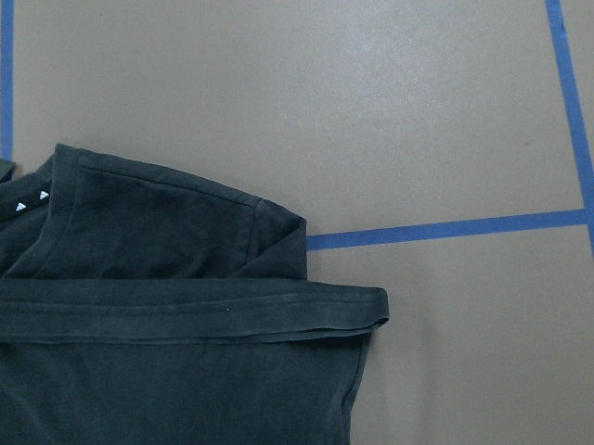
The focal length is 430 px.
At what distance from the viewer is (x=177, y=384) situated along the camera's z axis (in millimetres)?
269

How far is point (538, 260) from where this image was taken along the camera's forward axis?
274 mm

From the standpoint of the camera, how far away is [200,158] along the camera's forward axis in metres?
0.299

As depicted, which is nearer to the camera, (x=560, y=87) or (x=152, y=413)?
(x=152, y=413)

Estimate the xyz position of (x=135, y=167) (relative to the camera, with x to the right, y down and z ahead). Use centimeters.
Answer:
(-11.1, -3.7, 29.4)

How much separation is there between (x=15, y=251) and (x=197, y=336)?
142mm

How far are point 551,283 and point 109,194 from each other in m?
0.296

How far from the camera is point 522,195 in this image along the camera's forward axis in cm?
28.0

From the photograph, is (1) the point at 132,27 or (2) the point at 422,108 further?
(1) the point at 132,27

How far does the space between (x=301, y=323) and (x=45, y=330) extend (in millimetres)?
166

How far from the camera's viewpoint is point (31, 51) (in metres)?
0.319

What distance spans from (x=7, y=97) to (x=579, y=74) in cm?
40.5

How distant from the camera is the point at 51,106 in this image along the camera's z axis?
31.1 centimetres

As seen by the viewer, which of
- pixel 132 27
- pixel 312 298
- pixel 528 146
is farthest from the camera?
pixel 132 27

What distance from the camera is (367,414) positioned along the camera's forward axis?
0.268 m

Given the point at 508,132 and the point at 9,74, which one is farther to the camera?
the point at 9,74

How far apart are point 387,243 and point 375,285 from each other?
0.028 metres

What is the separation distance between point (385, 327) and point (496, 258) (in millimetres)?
84

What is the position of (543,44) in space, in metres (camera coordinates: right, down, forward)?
(0.169, -0.122, 0.294)

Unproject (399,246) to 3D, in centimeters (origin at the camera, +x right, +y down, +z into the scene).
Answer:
(6.6, 1.6, 28.1)

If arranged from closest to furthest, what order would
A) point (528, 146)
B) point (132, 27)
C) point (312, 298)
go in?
point (312, 298)
point (528, 146)
point (132, 27)

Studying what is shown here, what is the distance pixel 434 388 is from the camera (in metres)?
0.267

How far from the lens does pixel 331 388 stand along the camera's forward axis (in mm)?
263
